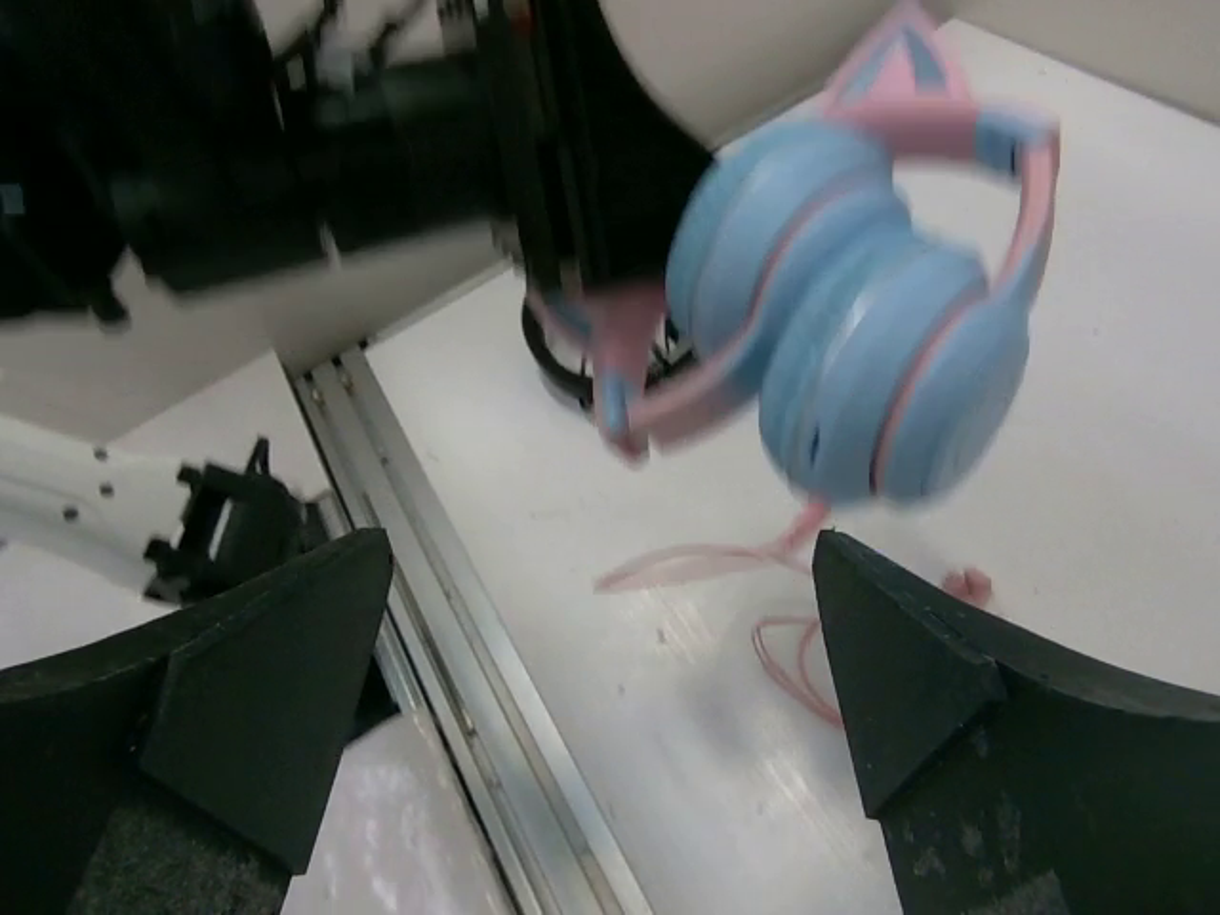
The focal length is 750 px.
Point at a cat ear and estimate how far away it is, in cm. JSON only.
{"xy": [900, 61], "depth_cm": 25.3}
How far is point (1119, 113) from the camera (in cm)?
64.3
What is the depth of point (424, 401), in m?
0.632
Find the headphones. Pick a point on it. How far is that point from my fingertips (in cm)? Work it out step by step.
Where the fingertips would meet: pixel (597, 548), depth ≈ 14.9 cm
Headphones: pixel (879, 351), depth ≈ 20.3 cm
Ahead = object depth - fingertip depth = 20.3 - 14.9 = 5.4 cm
Right of the fingertips ≈ 7.4 cm
Down from the fingertips ≈ -4.6 cm
Total distance = sqrt(ahead^2 + right^2 + down^2) = sqrt(5.4^2 + 7.4^2 + (-4.6)^2) = 10.3 cm
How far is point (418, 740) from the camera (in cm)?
45.7
